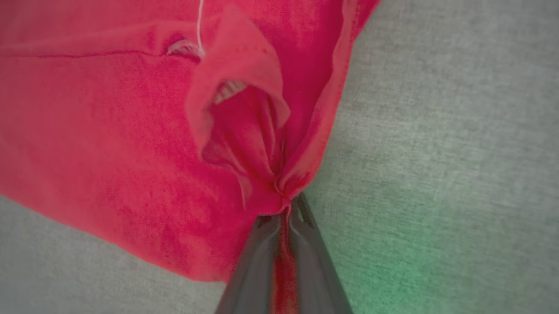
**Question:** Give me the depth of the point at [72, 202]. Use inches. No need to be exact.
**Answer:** Close to 4 inches.

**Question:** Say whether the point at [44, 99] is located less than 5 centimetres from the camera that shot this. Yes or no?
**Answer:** No

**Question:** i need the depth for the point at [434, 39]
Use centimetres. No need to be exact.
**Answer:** 8 centimetres, roughly.

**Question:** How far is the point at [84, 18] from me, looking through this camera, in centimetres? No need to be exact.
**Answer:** Estimated at 10 centimetres.

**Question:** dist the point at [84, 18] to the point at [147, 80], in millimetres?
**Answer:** The distance is about 51 millimetres.

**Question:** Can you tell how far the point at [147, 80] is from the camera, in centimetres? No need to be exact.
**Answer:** Maybe 10 centimetres.

